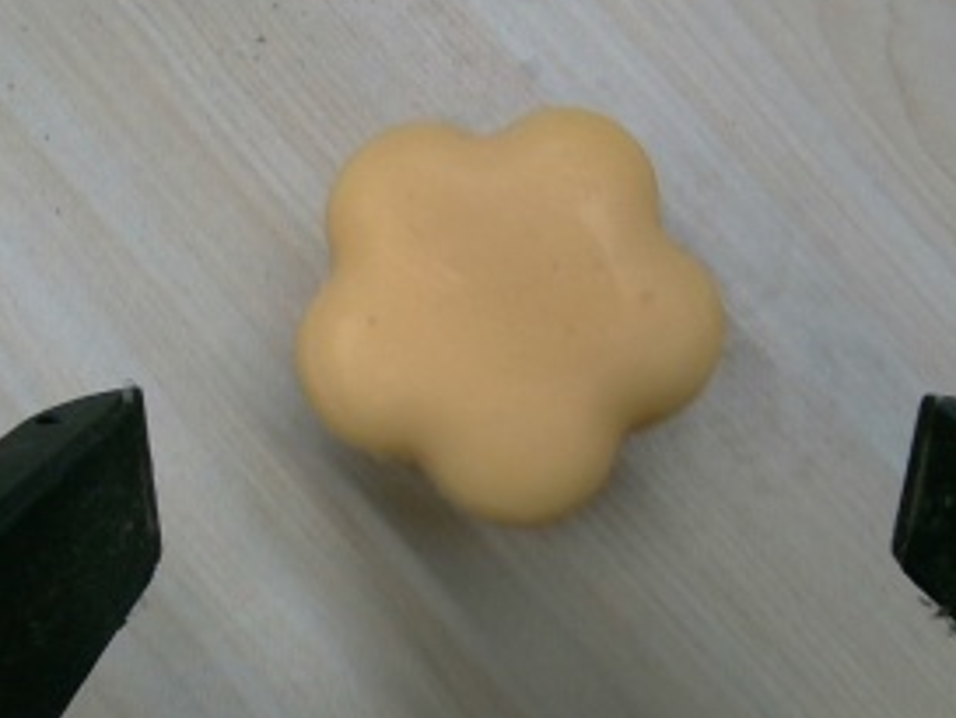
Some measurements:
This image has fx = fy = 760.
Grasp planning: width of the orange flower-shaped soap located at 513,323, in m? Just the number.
0.062
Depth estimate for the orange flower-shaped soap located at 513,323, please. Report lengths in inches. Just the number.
4.2
